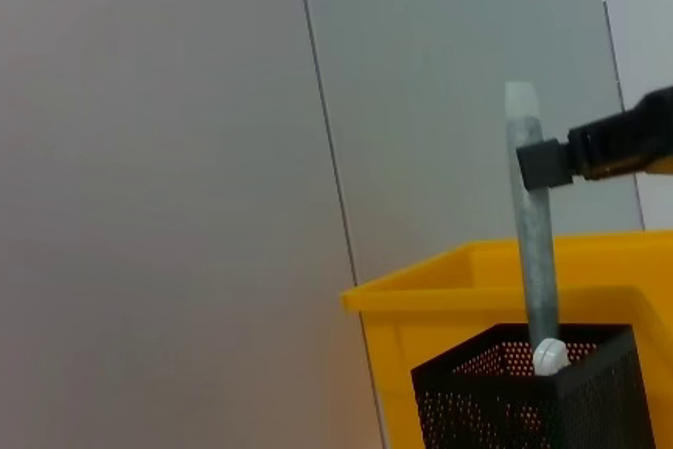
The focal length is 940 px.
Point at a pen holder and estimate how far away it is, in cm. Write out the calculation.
Location: (515, 434)
Opposite edges: (420, 412), (647, 412)
Size in the image = 647 - 420 = 227 px
Real size ≈ 9.8 cm
Depth = focal length · real size / size in the image = 940 · 9.8 / 227 = 40.6 cm
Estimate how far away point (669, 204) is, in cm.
90.9
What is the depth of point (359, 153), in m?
0.629
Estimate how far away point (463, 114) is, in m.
0.723
